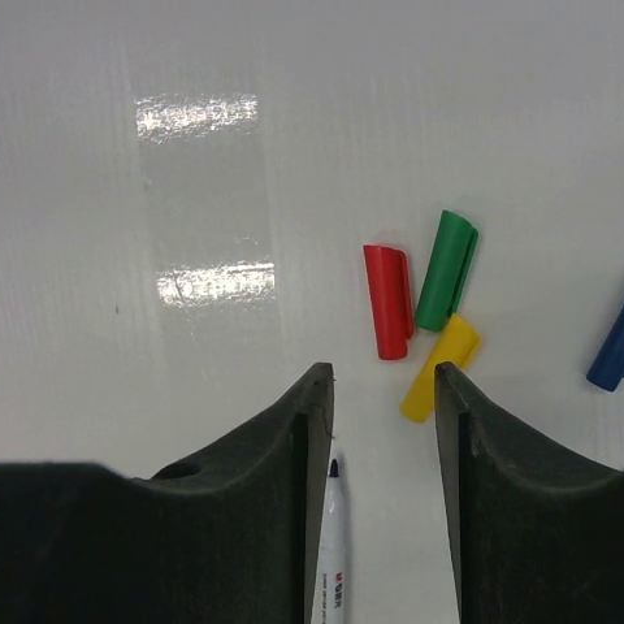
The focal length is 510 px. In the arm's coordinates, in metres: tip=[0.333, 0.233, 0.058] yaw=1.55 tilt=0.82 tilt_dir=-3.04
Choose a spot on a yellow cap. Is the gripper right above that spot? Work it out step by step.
Yellow cap: pixel (458, 345)
Spot straight below the gripper: (396, 354)
Error right in the image ≈ 0.022 m
Error up in the image ≈ 0.004 m
Image right, in the arm's axes = (cos(yaw), sin(yaw)) = (cos(1.55), sin(1.55)) = (0.021, 1.000)
Image up, in the arm's axes = (-sin(yaw), cos(yaw)) = (-1.000, 0.021)
Move = error right · image right + error up · image up = 0.022 · (0.021, 1.000) + 0.004 · (-1.000, 0.021) = (-0.004, 0.022) m
New position = tip + move = (0.333, 0.233) + (-0.004, 0.022) = (0.329, 0.255) m
Distance to move = √((-0.004)² + 0.022²) = 0.022 m
Lined up (within 0.02 m)? 0.022 ≥ 0.02, so no
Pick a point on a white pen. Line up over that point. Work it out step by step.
White pen: pixel (333, 529)
Spot straight below the gripper: (396, 354)
Error right in the image ≈ -0.026 m
Error up in the image ≈ -0.071 m
Image right, in the arm's axes = (cos(yaw), sin(yaw)) = (cos(1.55), sin(1.55)) = (0.021, 1.000)
Image up, in the arm's axes = (-sin(yaw), cos(yaw)) = (-1.000, 0.021)
Move = error right · image right + error up · image up = -0.026 · (0.021, 1.000) + (-0.071) · (-1.000, 0.021) = (0.070, -0.027) m
New position = tip + move = (0.333, 0.233) + (0.070, -0.027) = (0.403, 0.206) m
Distance to move = √(0.070² + (-0.027)²) = 0.075 m
Lined up already (within 0.02 m)? 0.075 ≥ 0.02, so no
